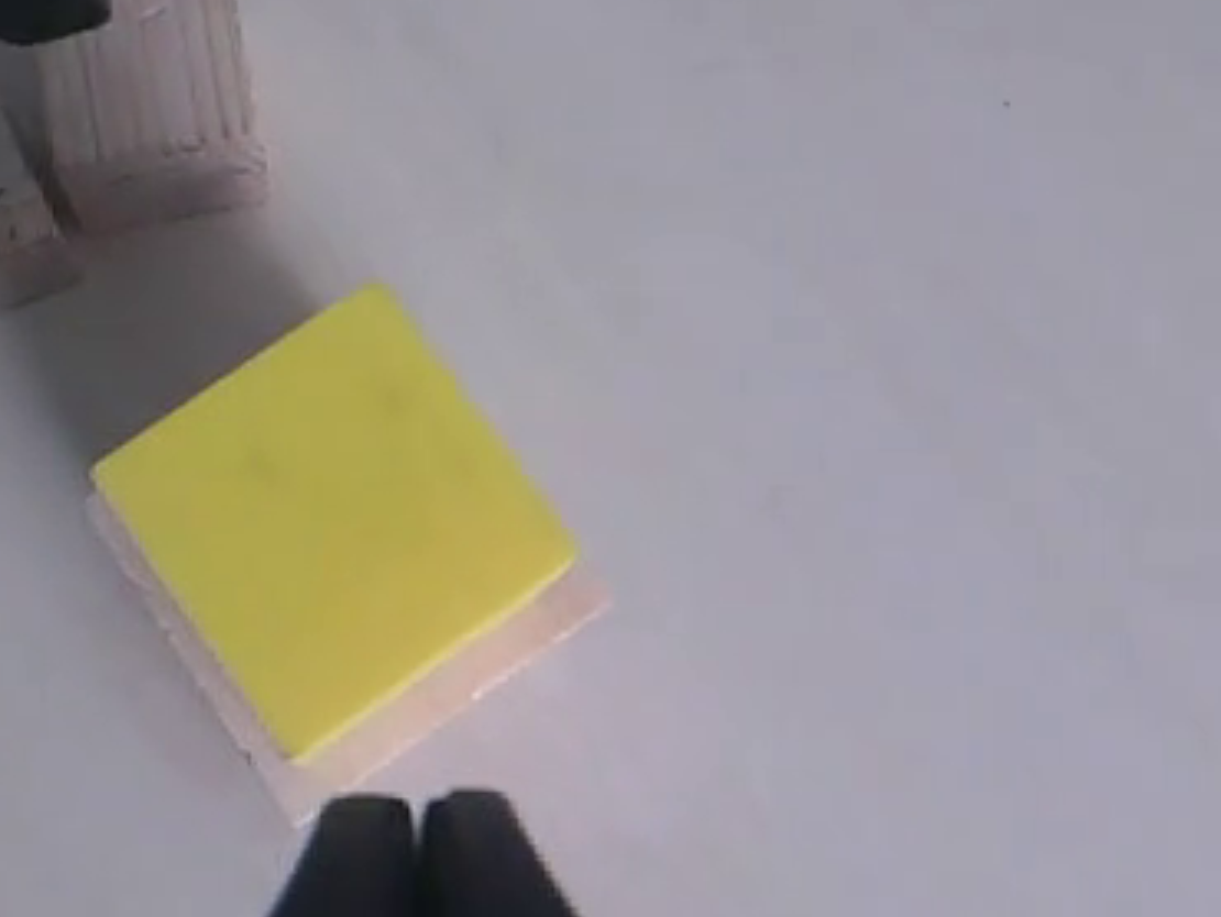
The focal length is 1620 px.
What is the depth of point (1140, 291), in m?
0.43
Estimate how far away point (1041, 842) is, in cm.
40.6
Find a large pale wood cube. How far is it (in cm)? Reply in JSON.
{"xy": [150, 107], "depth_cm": 38.3}
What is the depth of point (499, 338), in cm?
42.6
